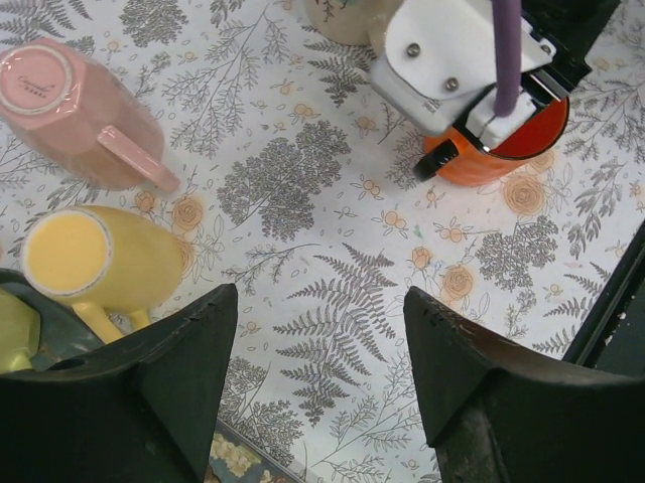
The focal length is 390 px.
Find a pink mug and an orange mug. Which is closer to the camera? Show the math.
Pink mug: pixel (63, 103), depth ≈ 24.6 cm
Orange mug: pixel (458, 158), depth ≈ 30.7 cm
Depths: 24.6 < 30.7
Answer: pink mug
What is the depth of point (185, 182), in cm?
35.3
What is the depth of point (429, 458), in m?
0.331
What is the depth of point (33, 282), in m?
0.237
